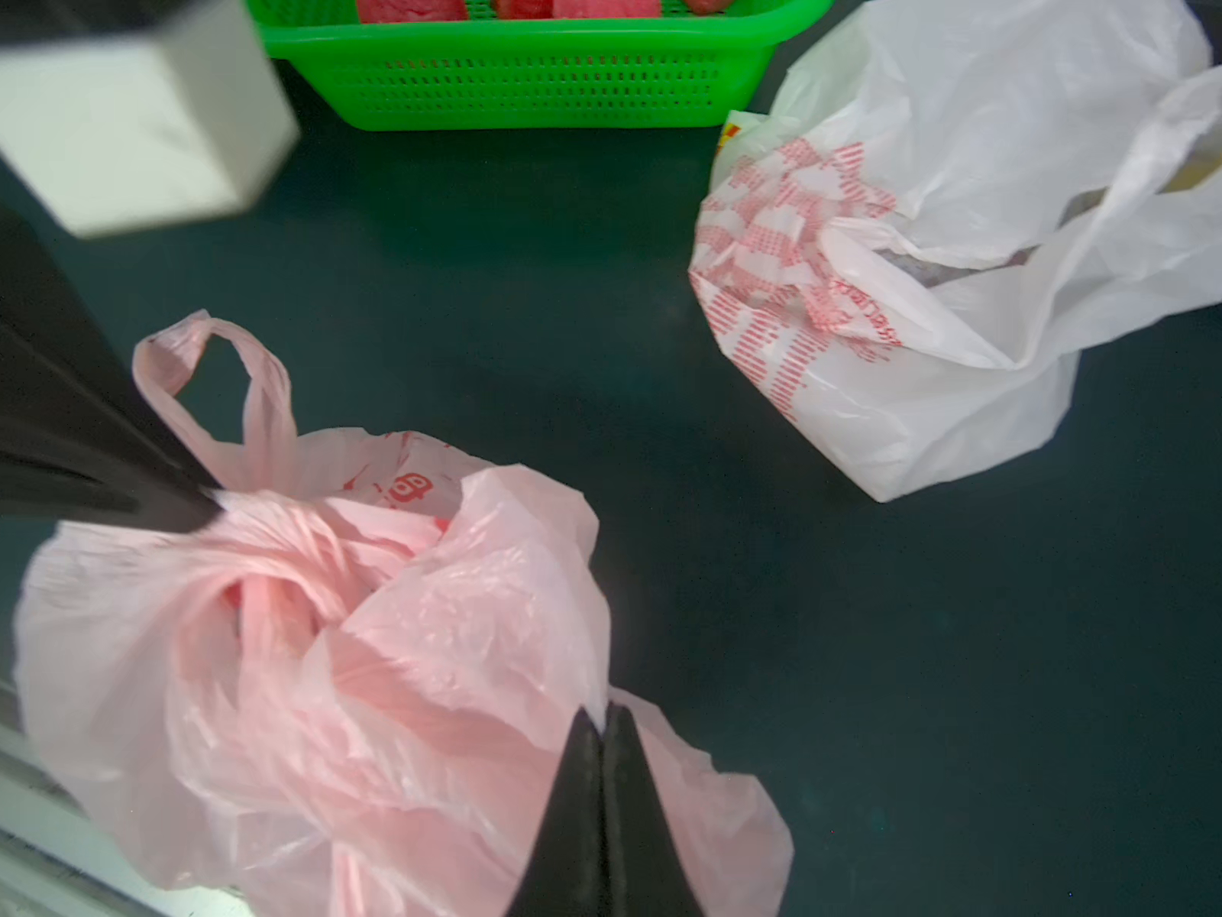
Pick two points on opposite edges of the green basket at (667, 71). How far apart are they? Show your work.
Physical size ≈ 29.5 cm
Edge pixels: (292, 65), (767, 65)
Size in the image = 767 - 292 = 475 px
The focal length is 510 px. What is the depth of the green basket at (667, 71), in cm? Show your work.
Depth = focal length × physical size / size in the image = 510 × 29.5 / 475 = 31.7 cm
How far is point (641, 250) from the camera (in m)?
0.36
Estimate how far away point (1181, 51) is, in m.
0.26
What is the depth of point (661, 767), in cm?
12.1
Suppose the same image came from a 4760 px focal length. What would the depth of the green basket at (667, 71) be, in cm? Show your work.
Depth = focal length × physical size / size in the image = 4760 × 29.5 / 475 = 295.6 cm
